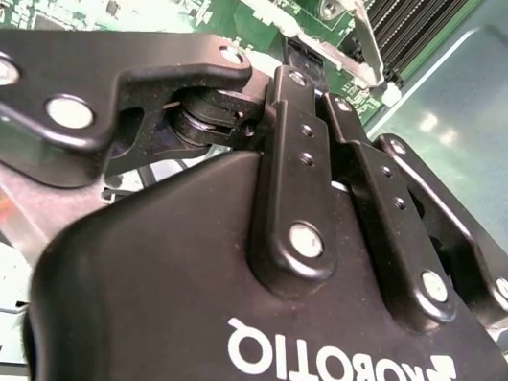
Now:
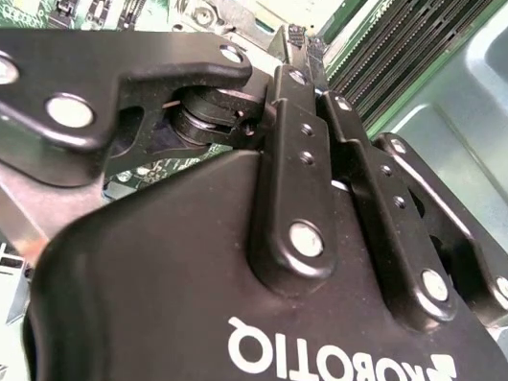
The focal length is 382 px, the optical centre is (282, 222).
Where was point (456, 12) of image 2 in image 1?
out of view
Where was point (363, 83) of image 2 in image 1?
[413, 2]
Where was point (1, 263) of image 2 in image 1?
hidden
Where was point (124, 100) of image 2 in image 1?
on the gripper
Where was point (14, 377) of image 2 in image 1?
hidden
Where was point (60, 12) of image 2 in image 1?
out of view
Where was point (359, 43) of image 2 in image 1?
out of view
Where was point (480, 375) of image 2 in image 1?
on the gripper
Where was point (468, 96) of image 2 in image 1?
out of view
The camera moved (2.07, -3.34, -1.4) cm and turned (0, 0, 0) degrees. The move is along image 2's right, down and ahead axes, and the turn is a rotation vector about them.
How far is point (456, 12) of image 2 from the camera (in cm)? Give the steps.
In image 1: out of view, so can't triangulate
Depth ≈ 17.2 cm
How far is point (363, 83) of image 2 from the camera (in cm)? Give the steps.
In image 1: (413, 2)
Lens distortion: small
With the camera's turn undone = (413, 2) rotated by (0, 0, 0) degrees = (413, 2)
Disparity in y = 2 - 83 = -81 px
Pixels from centre = 2 - 222 = -220 px
Depth = (focal length × move down - pixels from centre × move ahead) / disparity = (382 × (-3.34) - (-220) × (-1.4)) / (-81) = (-1275.88 - 308) / (-81) = -1583.88 / (-81) = 19.6 cm
